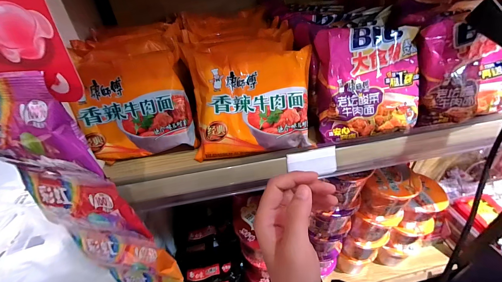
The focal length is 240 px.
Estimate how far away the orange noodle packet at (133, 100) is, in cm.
33.2
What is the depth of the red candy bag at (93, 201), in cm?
27.5
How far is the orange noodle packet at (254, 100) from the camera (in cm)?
32.6
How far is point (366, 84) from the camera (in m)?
0.309
